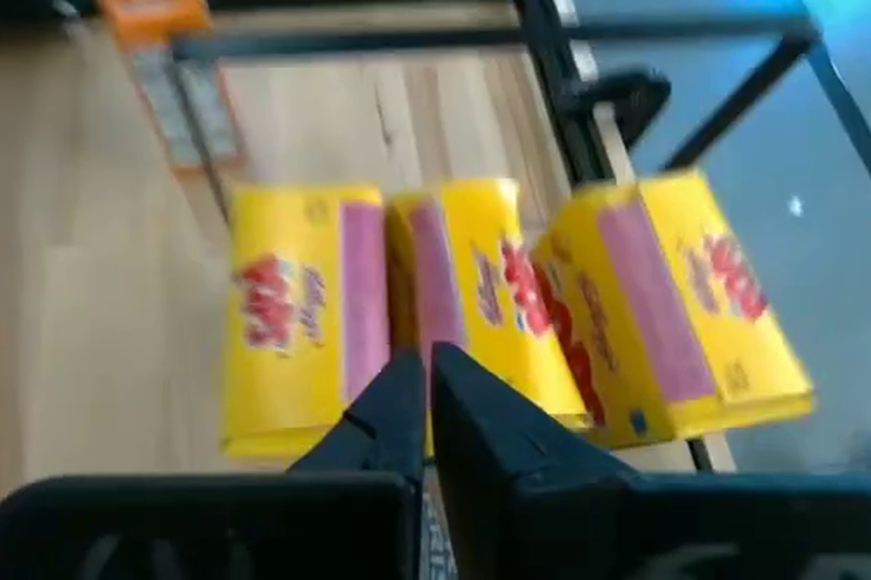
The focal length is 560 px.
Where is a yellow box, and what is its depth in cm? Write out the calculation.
Position in the image: (676, 348)
Opposite edges: (625, 185), (707, 431)
Span in pixels = sqrt((707 - 625)^2 + (431 - 185)^2) = 259 px
Physical span: about 6.8 cm
Depth = focal length * physical span / span in pixels = 560 * 6.8 / 259 = 14.7 cm
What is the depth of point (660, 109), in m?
0.351
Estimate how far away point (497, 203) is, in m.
0.151
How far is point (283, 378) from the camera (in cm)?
12.9
